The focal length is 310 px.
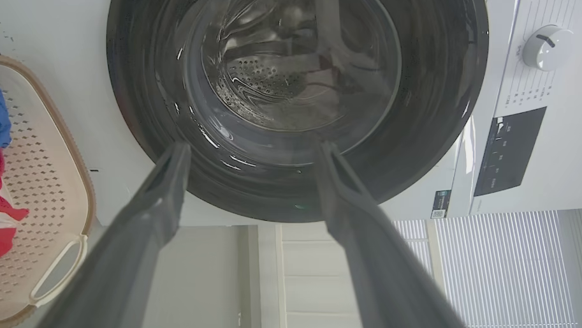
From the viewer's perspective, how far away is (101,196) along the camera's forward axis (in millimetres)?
614

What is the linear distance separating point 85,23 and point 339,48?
14.56 inches

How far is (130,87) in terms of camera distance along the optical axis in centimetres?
42.2

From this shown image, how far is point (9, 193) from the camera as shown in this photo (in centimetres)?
46.5

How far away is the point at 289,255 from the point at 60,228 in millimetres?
1707

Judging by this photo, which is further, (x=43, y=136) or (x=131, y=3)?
(x=43, y=136)

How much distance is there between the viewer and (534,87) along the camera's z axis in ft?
1.537

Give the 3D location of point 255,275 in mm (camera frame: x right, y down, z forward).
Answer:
(-230, 690, 2005)

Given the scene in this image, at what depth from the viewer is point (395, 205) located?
0.590m

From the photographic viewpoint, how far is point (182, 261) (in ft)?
3.629

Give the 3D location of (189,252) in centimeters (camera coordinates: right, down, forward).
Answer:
(-38.2, 32.8, 116.8)

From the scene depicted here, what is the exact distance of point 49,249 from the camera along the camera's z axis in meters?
0.445

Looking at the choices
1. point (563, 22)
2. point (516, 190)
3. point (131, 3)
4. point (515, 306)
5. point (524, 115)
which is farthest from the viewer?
point (515, 306)

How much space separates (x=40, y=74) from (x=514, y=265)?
2080 millimetres

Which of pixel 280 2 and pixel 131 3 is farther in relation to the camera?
pixel 280 2

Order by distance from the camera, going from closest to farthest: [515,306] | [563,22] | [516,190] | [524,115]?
[563,22] < [524,115] < [516,190] < [515,306]

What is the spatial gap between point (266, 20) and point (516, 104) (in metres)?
0.384

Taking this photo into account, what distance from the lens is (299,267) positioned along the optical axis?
204.4 cm

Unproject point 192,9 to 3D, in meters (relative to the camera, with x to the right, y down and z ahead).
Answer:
(-0.130, -0.205, 0.388)

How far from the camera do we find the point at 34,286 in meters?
0.394

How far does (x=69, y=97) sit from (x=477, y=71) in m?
0.602

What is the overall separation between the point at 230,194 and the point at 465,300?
1.677 meters

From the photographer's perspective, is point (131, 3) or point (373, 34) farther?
point (373, 34)
